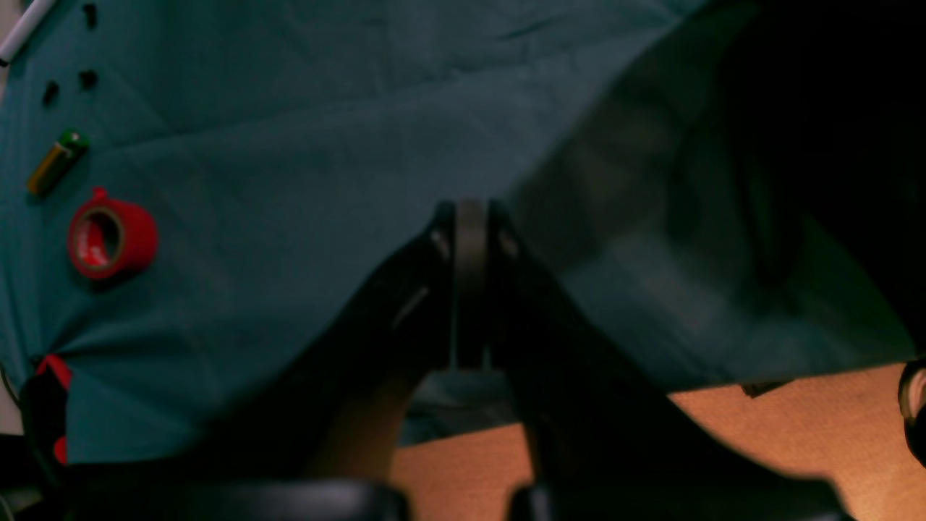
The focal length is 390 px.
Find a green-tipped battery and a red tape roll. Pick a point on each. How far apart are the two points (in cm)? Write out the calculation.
Green-tipped battery: pixel (72, 143), depth ≈ 23.9 cm
Red tape roll: pixel (113, 229), depth ≈ 23.9 cm
Gap in the image plane ≈ 6.0 cm
Depth gap = 23.9 - 23.9 = 0.0 cm
Total distance = √(gap in the image plane² + depth gap²) = √(6.0² + 0.0²) = 6.0 cm
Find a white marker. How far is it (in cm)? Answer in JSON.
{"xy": [27, 30], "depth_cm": 26.4}
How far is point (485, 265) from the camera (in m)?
0.099
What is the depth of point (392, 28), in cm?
20.9
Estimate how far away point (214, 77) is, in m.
0.231
